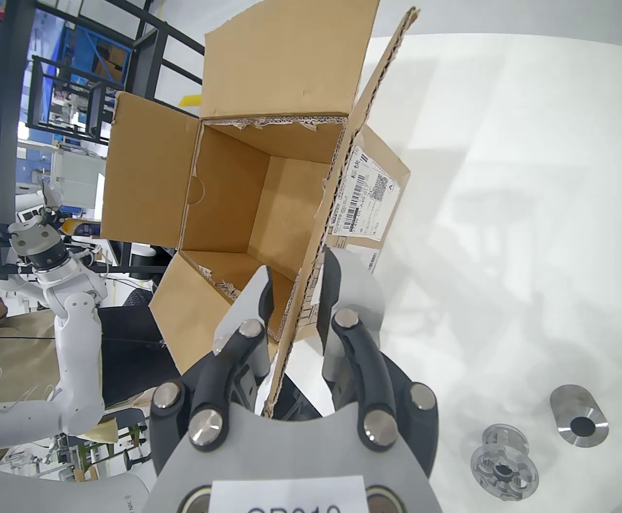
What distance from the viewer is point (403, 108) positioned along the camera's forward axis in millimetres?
318

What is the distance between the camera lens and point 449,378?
288 mm

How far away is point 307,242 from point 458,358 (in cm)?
27.6

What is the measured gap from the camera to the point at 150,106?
327 millimetres

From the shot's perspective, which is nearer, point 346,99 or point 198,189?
point 346,99

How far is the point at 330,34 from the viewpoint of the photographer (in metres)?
0.190

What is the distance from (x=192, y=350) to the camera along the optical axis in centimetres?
31.9

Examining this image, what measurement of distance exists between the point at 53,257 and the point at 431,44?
0.720 m

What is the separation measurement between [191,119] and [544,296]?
1.695 feet

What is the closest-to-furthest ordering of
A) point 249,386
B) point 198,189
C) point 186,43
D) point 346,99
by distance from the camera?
point 249,386 < point 346,99 < point 198,189 < point 186,43

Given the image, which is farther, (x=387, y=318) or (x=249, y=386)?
(x=387, y=318)

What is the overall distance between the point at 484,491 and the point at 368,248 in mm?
321

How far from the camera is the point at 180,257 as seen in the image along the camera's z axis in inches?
15.88

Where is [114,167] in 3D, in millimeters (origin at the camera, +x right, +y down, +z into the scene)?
(-295, -139, 340)

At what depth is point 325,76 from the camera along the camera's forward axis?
20.0 cm

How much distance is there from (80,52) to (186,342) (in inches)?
140.17

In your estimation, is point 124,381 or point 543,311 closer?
point 543,311

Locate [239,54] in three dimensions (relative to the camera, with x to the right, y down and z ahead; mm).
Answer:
(-87, -259, 279)

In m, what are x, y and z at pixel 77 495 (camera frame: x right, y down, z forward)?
(-0.401, 0.408, 0.352)

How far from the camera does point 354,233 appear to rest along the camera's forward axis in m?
0.262

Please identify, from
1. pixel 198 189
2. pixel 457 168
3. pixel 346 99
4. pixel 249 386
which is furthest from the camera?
pixel 198 189

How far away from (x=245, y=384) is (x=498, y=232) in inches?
11.76

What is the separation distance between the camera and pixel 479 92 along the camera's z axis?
0.257 m
